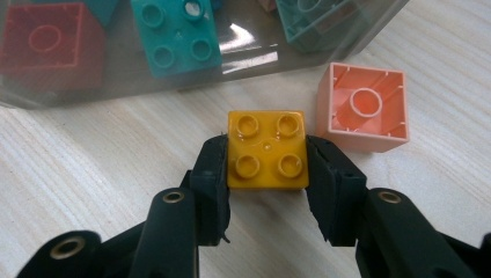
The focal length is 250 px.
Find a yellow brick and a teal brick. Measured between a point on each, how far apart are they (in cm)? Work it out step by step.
Yellow brick: pixel (266, 132), depth ≈ 9.1 cm
Teal brick: pixel (174, 21), depth ≈ 10.3 cm
Gap in the image plane ≈ 5.9 cm
Depth gap = 10.3 - 9.1 = 1.2 cm
Distance = √(gap in the image plane² + depth gap²) = √(5.9² + 1.2²) = 6.0 cm
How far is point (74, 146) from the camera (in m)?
0.121
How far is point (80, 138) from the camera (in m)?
0.122
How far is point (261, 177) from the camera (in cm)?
8.7
